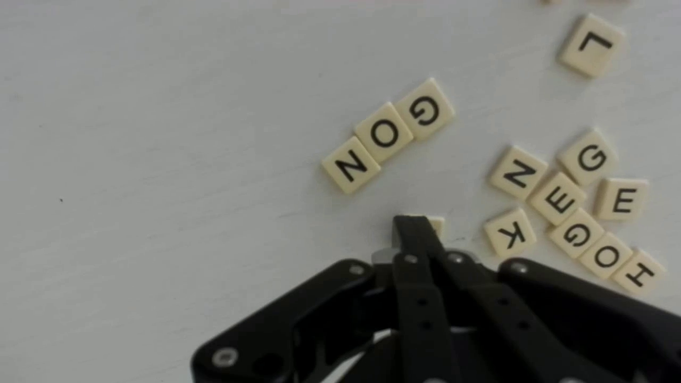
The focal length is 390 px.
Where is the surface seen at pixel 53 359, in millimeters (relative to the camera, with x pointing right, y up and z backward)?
(-147, -84, -199)

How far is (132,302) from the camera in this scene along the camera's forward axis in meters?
0.188

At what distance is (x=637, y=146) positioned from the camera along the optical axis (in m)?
0.167

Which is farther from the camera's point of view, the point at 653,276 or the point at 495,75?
the point at 653,276

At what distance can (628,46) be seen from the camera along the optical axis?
0.505 ft

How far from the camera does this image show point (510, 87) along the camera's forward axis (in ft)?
0.519

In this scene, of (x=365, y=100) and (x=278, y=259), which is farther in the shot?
(x=278, y=259)

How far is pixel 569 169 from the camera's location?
0.550 feet

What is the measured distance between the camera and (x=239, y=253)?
180 millimetres

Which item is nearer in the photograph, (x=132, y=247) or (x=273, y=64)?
(x=273, y=64)

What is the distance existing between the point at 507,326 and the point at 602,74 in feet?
0.406

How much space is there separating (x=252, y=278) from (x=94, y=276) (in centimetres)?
7.4

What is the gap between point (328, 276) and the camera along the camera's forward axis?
0.382ft

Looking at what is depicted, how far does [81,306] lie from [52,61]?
112 millimetres

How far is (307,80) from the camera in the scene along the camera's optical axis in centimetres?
15.6

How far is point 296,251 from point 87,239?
9.4 cm

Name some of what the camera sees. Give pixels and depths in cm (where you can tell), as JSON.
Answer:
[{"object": "tile", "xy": [438, 225]}, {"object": "white table", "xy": [159, 160], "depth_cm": 16.5}]

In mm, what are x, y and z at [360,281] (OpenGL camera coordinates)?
(5, -25, -114)
